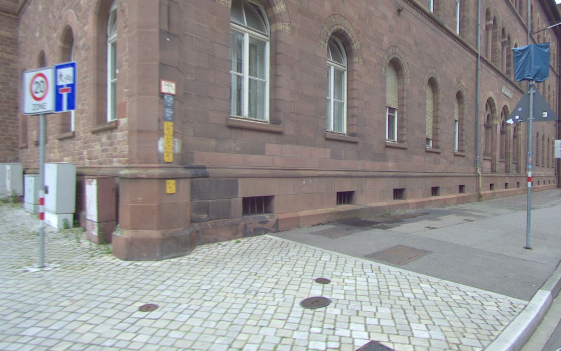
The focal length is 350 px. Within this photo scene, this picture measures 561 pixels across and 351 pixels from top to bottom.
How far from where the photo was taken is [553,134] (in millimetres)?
36105

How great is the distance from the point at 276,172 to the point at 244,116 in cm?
134

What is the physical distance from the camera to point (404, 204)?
1177 centimetres

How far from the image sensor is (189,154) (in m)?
6.23

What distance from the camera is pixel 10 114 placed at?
13882 mm

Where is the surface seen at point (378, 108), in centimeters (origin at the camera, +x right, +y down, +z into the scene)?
(301, -199, 1094)

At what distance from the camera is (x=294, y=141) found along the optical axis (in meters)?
8.18

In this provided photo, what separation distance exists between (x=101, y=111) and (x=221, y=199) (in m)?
3.83

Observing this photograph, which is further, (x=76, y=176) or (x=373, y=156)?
(x=373, y=156)

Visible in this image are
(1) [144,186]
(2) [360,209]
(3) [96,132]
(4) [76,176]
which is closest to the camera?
(1) [144,186]

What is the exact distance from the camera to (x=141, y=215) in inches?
209

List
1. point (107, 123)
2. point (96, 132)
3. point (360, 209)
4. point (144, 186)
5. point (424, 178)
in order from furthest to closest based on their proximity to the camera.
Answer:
point (424, 178) > point (360, 209) > point (96, 132) > point (107, 123) > point (144, 186)

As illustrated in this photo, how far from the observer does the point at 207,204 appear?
641 cm

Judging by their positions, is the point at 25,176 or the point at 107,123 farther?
the point at 25,176

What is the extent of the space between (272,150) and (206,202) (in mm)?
2026

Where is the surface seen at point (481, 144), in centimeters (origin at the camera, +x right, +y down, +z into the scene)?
(1046, -157, 1846)

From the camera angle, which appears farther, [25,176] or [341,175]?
[25,176]

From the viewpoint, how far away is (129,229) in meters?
5.31

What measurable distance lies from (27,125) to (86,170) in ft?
22.6

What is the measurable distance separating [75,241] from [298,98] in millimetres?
5344

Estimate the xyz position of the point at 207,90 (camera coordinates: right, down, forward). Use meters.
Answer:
(-1.33, -1.49, 6.49)

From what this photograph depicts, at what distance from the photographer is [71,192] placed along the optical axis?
790cm

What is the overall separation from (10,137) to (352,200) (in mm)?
13316
